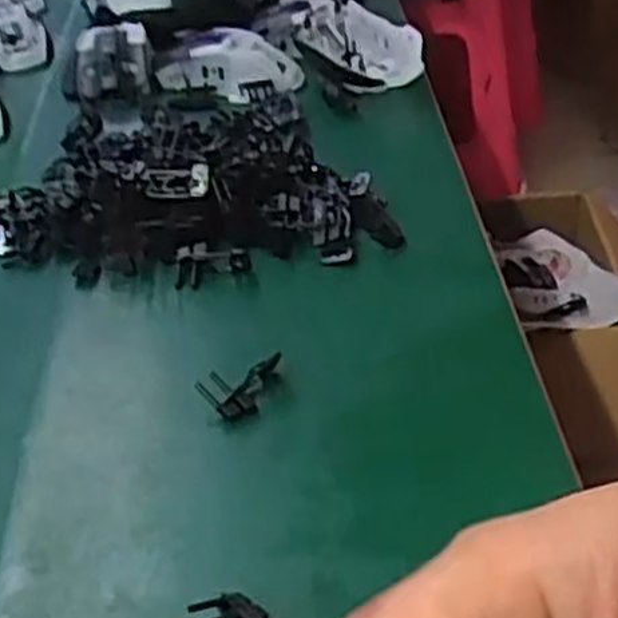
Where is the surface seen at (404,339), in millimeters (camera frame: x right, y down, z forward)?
(50, 16, 508)

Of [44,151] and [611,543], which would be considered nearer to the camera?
[611,543]

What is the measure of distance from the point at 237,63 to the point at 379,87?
4.07 inches

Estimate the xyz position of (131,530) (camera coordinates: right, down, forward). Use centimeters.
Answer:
(-7.4, 9.3, 40.7)

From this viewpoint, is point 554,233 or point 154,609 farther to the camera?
point 554,233

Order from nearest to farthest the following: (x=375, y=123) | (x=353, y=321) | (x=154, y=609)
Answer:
(x=154, y=609), (x=353, y=321), (x=375, y=123)

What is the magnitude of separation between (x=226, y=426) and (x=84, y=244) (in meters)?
0.17

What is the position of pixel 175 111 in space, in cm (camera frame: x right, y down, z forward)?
(-9.1, -13.5, 68.8)

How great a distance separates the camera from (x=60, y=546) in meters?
0.40

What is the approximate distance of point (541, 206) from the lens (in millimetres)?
1506

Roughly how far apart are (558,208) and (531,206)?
49mm

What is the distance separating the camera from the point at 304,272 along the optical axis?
1.831ft

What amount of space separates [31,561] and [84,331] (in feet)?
0.50

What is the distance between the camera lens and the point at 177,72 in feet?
2.41

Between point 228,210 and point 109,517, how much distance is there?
0.21m

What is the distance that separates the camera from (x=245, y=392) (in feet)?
1.53

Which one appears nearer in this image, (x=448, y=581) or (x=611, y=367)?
(x=448, y=581)

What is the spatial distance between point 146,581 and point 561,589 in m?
0.23

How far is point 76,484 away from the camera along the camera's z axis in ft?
1.40

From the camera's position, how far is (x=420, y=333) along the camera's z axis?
0.51m

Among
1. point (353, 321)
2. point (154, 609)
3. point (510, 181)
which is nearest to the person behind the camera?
point (154, 609)

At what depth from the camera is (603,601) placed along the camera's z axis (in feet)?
0.65

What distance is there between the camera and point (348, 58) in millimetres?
736
